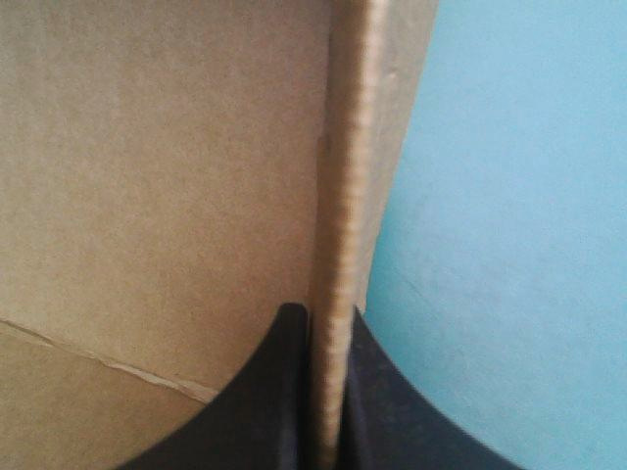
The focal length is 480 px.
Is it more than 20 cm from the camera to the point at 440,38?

Yes

